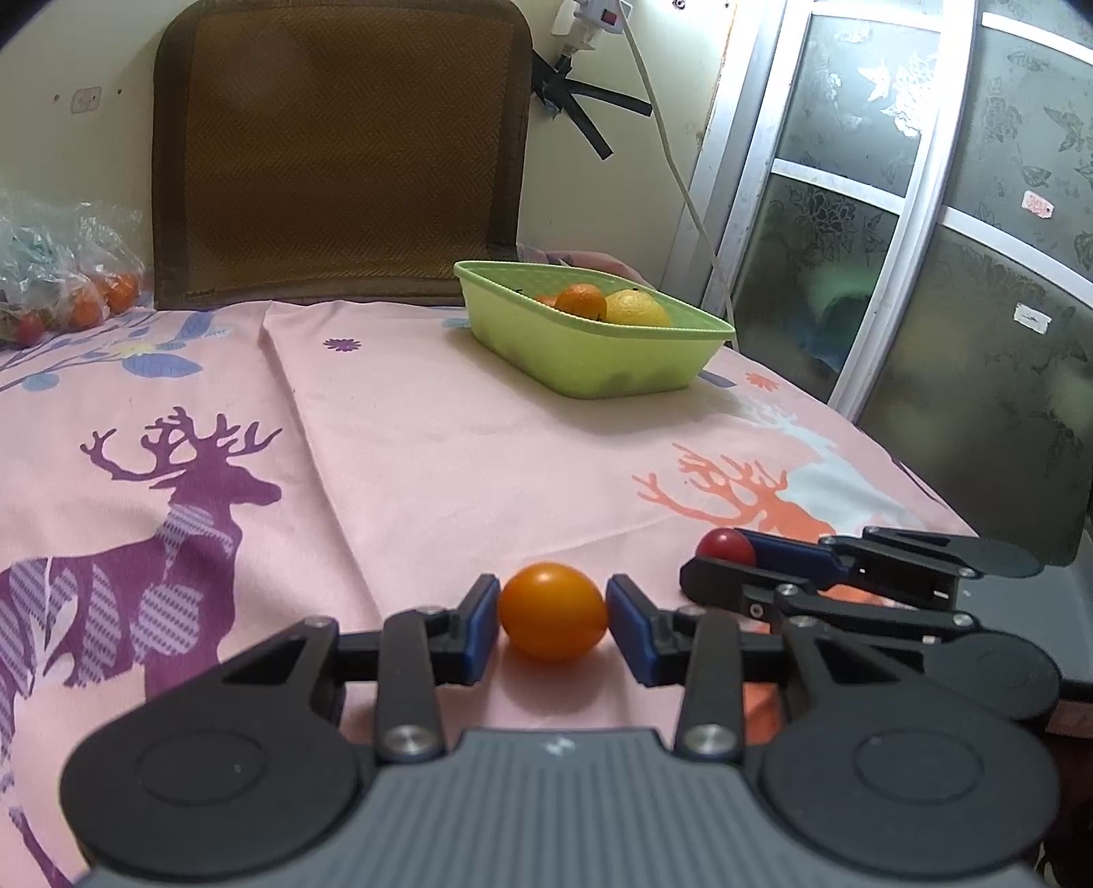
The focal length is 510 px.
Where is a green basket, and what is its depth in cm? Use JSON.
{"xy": [582, 358], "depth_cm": 28.3}
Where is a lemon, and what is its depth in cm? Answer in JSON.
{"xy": [628, 307], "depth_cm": 32.2}
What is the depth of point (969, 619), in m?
0.118
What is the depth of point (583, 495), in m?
0.224
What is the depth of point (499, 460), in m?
0.231
